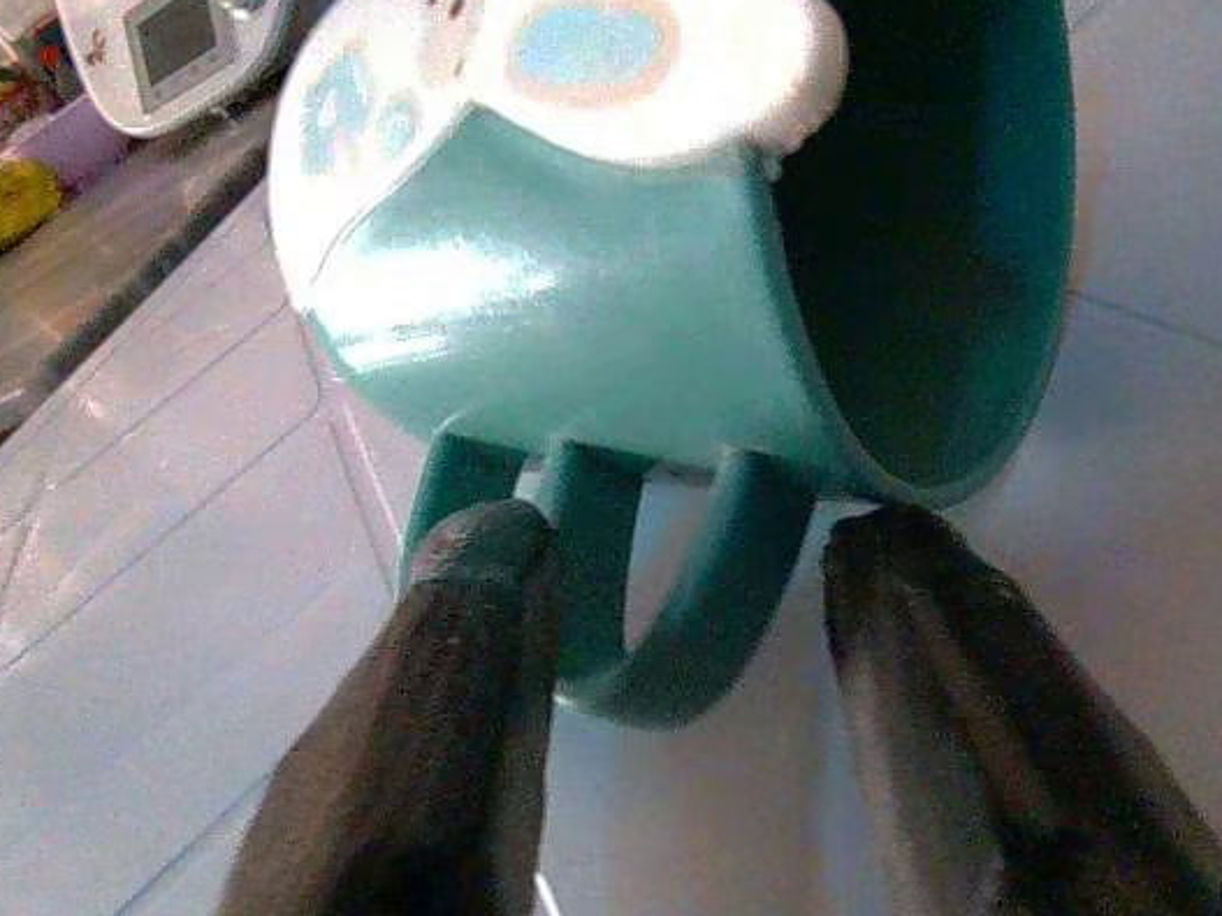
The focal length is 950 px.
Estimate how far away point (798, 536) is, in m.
0.099
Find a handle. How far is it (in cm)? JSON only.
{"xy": [662, 682], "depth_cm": 10.0}
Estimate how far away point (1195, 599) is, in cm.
9.2
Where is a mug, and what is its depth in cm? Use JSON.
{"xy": [580, 288], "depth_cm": 9.9}
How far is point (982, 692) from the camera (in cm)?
7.0
